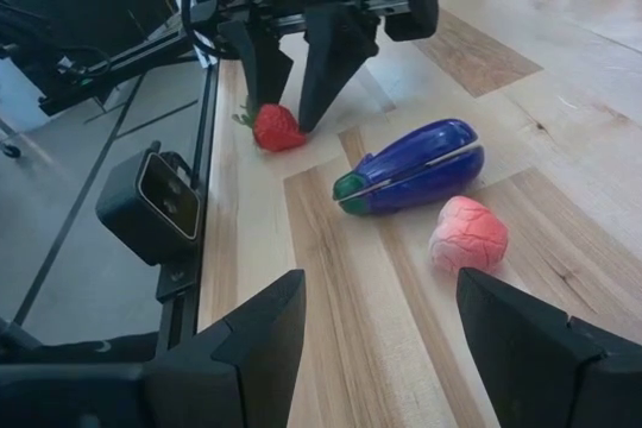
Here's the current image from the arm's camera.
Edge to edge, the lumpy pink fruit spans 2.6 centimeters.
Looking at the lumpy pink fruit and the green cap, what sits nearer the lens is the lumpy pink fruit.
